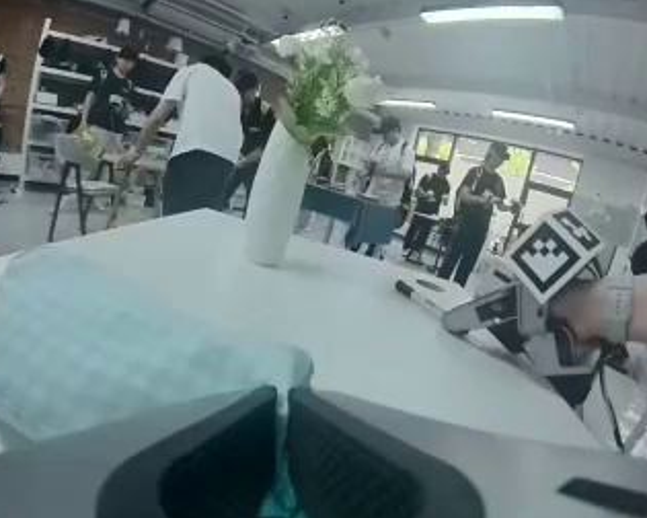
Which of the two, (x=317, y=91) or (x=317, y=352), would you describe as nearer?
(x=317, y=352)

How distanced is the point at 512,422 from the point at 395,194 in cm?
261.5

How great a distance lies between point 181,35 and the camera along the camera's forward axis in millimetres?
3476

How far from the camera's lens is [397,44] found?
3.64m

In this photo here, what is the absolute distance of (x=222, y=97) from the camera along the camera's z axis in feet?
4.65

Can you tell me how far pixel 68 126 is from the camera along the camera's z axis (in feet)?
8.67

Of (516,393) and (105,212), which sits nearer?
(516,393)

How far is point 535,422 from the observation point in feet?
0.81

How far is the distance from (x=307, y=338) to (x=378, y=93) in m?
0.28

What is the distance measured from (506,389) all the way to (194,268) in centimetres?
37.0

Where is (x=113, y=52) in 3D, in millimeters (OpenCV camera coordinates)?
(-2402, -2447, 2700)

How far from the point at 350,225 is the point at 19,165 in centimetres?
396.6

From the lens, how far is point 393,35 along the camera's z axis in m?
3.45

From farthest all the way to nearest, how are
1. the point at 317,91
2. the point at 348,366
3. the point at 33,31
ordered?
the point at 33,31 > the point at 317,91 > the point at 348,366

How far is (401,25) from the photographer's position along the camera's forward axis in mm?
2884

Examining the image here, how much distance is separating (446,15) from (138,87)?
3500 mm

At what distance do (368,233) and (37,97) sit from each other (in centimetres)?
400.0

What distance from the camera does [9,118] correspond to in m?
2.39

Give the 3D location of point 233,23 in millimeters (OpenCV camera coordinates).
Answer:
(-1150, -3230, 3468)

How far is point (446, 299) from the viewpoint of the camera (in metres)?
0.55

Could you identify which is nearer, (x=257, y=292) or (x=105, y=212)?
(x=257, y=292)

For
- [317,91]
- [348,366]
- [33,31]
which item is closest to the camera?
[348,366]

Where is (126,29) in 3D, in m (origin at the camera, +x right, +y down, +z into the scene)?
(-2.281, -2.759, 2.697)
